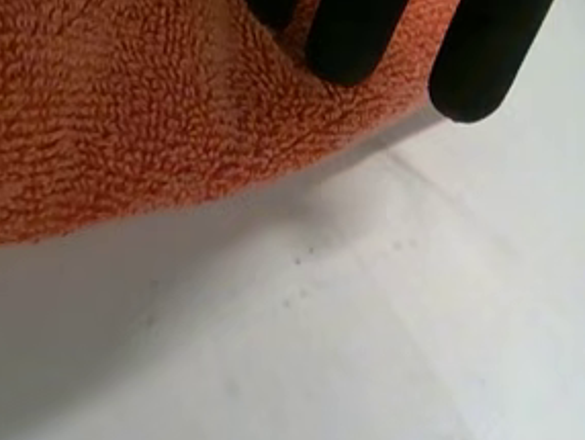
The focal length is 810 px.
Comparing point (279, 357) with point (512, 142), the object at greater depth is point (512, 142).
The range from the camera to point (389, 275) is 20cm.
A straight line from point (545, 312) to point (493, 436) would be 6cm long.
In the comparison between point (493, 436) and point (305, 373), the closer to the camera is point (305, 373).
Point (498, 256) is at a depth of 24cm.
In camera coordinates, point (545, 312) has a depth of 24cm.
